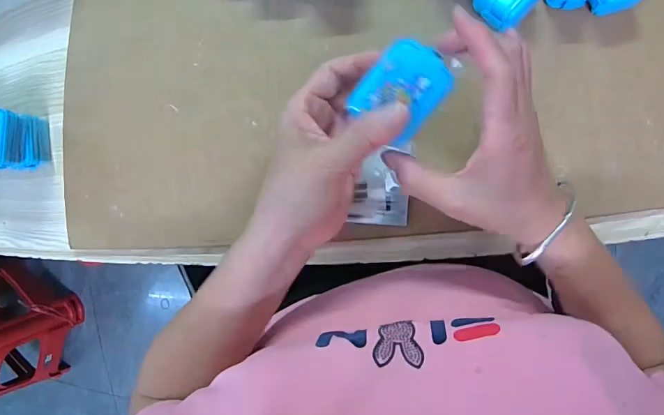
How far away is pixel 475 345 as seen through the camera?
9.47 inches

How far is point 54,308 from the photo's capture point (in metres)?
1.110

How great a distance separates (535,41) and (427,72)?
0.622 ft

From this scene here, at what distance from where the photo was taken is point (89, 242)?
0.420 meters

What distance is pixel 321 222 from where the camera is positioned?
26.7 centimetres

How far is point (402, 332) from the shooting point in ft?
0.875

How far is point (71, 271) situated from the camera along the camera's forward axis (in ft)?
4.292

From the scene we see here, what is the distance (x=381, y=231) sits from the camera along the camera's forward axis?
377 mm

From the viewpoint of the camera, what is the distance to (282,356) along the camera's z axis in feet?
0.861

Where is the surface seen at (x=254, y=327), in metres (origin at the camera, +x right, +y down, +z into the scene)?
(-0.057, 0.087, 0.300)

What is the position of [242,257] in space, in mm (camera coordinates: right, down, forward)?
(-59, 33, 279)

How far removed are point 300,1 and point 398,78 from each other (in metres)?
0.193

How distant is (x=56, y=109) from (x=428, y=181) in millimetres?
435

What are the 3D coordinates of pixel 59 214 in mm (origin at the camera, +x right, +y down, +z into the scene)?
(-311, 13, 418)

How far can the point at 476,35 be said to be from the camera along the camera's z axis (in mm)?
195
